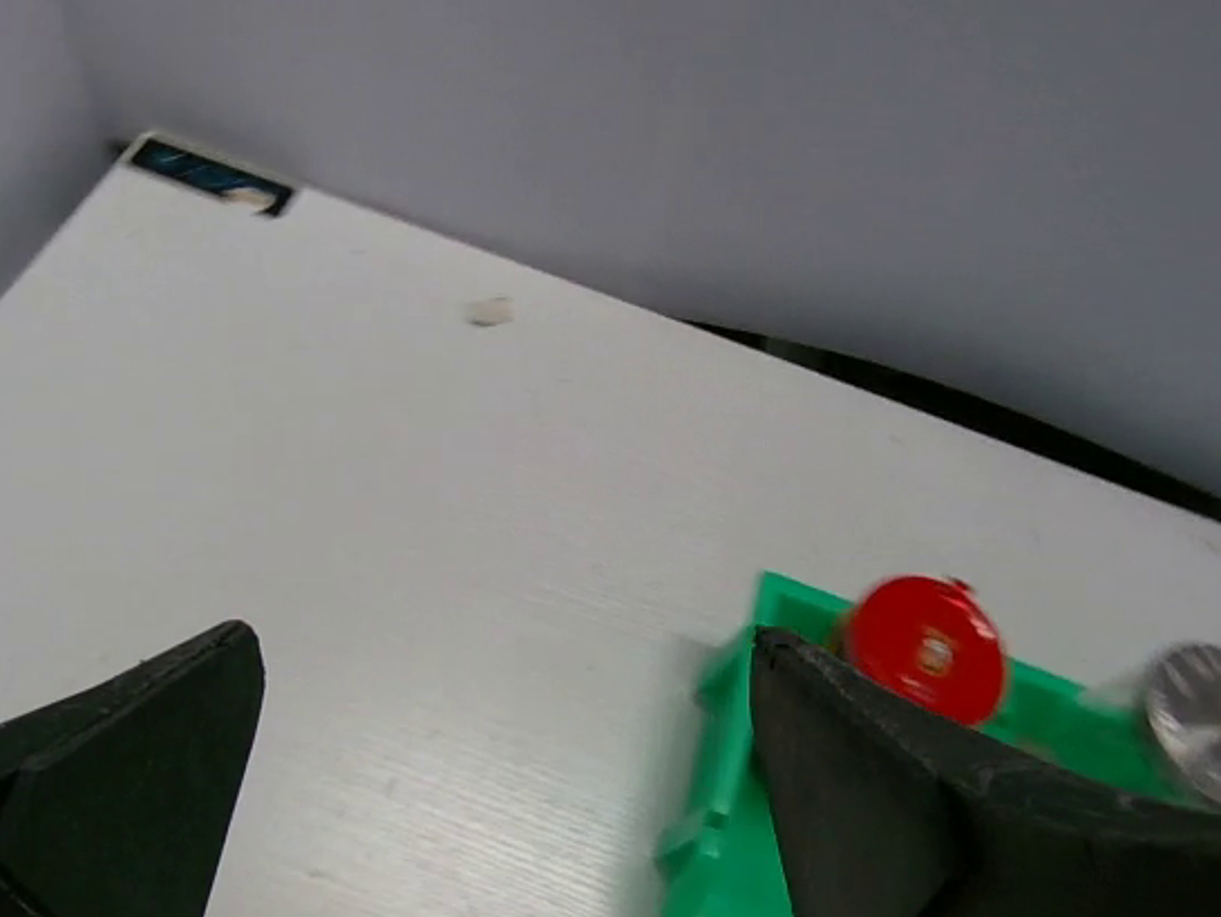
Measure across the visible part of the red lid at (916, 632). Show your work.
True span ≈ 6.8 cm
Edges: (856, 602), (1006, 677)
Span in pixels = √((1006 − 856)² + (677 − 602)²) = 168 px
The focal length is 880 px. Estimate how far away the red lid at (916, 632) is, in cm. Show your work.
Depth = focal length × true span ÷ span in pixels = 880 × 6.8 ÷ 168 = 35.6 cm
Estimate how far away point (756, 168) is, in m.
0.522
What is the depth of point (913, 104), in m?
0.465
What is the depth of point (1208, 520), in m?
0.590
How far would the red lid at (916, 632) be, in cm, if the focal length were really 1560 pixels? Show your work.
Depth = focal length × true span ÷ span in pixels = 1560 × 6.8 ÷ 168 = 63.1 cm
